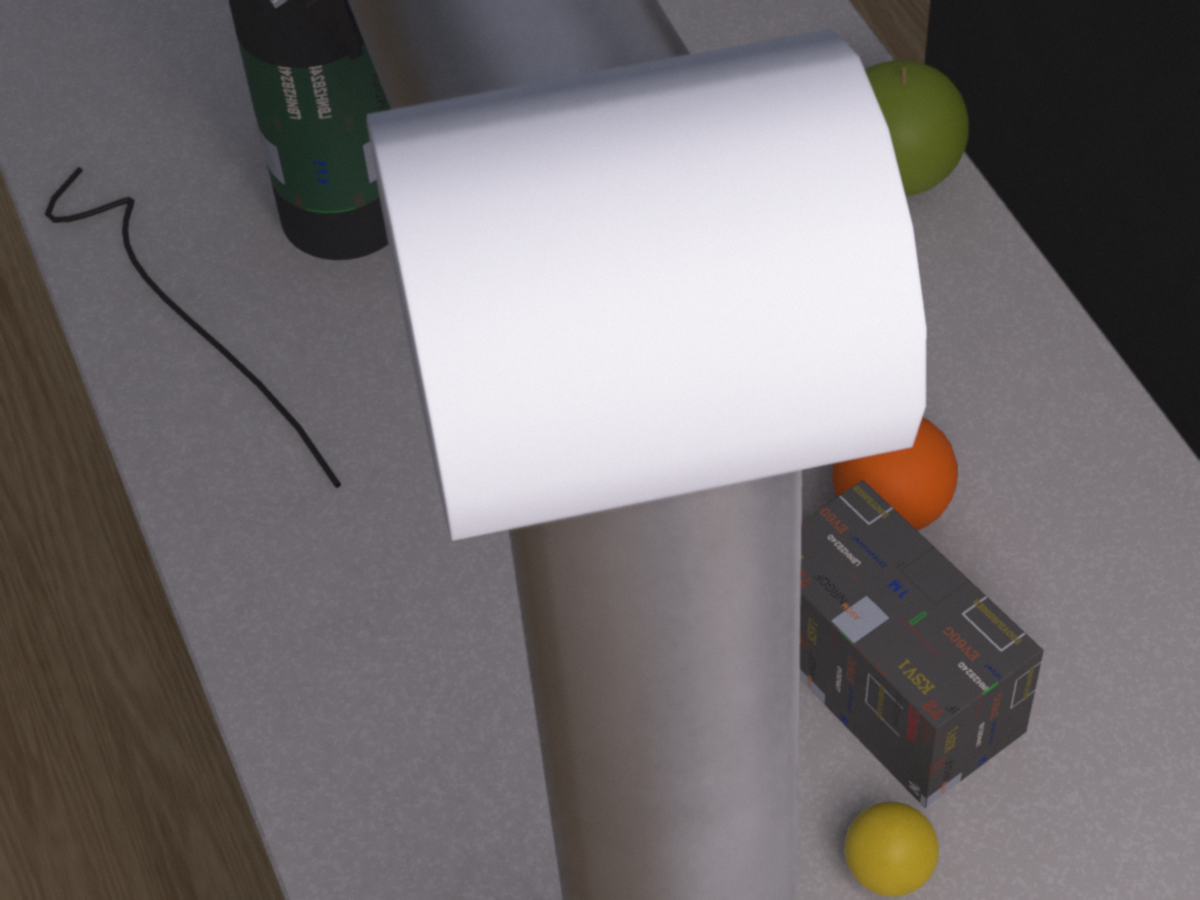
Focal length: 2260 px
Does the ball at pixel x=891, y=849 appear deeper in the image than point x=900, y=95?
no

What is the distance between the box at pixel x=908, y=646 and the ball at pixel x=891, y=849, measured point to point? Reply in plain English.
The distance separating the box at pixel x=908, y=646 and the ball at pixel x=891, y=849 is roughly 9.2 centimetres.

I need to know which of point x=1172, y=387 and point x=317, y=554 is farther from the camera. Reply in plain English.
For point x=1172, y=387 versus point x=317, y=554, the deeper object is point x=1172, y=387.

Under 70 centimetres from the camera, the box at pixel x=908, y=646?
no

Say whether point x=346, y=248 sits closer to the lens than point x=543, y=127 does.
no

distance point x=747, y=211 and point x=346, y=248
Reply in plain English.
The actual distance between point x=747, y=211 and point x=346, y=248 is close to 87.4 centimetres.

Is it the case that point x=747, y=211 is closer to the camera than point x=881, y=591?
yes

